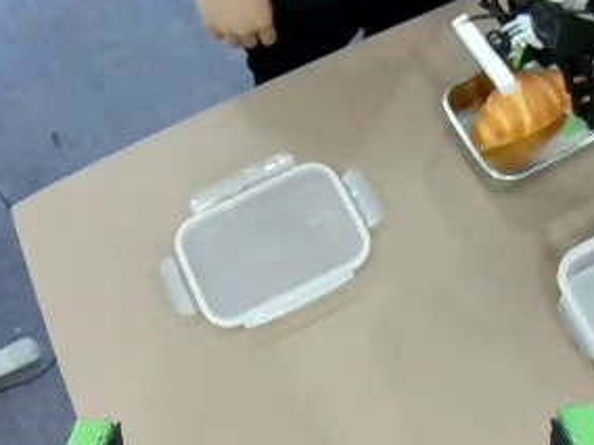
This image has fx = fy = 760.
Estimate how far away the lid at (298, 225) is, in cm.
78.7
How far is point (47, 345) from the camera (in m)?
1.687
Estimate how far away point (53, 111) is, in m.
1.912
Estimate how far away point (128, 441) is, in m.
0.720
